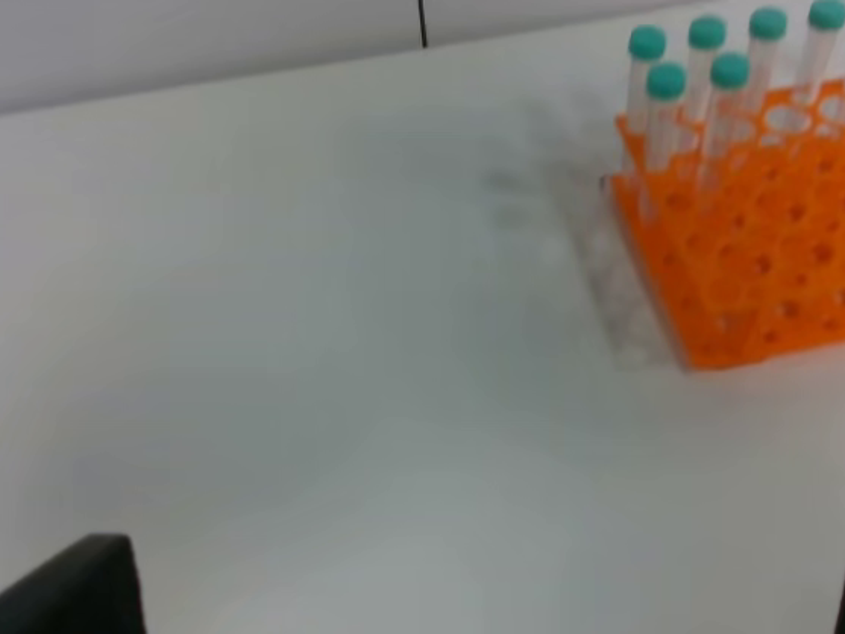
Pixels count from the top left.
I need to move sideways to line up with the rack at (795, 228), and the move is 167 millimetres to the right.
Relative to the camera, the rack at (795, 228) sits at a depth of 480 millimetres.
